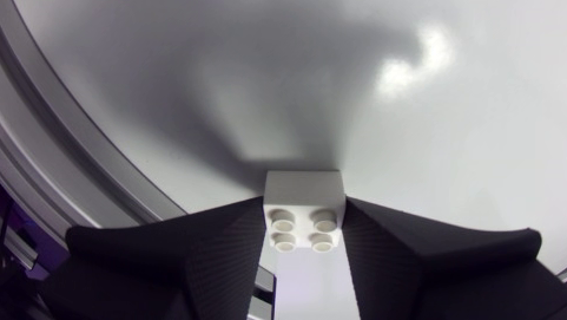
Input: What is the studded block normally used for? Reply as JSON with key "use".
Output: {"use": "building toy structures"}
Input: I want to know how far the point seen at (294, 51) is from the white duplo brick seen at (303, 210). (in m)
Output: about 0.055 m
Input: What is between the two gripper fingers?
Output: A white toy building brick
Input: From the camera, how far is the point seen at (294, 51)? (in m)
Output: about 0.080 m
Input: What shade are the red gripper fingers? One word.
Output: Black
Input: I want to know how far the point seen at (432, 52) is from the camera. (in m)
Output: about 0.075 m
